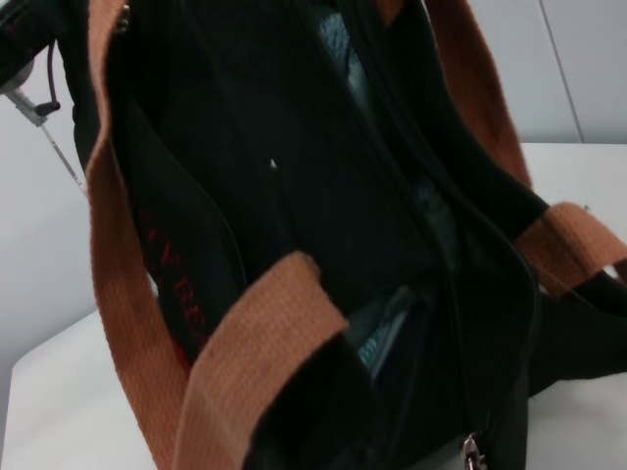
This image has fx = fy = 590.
Find the real distance, not the image one, between point column 56, row 371 and point column 552, row 147. Use millimeters. A rough figure will do.
689 mm
what depth is point column 574, row 38 at
Use millimeters. A rough figure will do.
577 mm
Depth-wise, which is further back, point column 25, row 309 or point column 511, row 44?
Point column 25, row 309
Identify the one closer to the camera: point column 56, row 371 or point column 551, row 149.
Point column 551, row 149
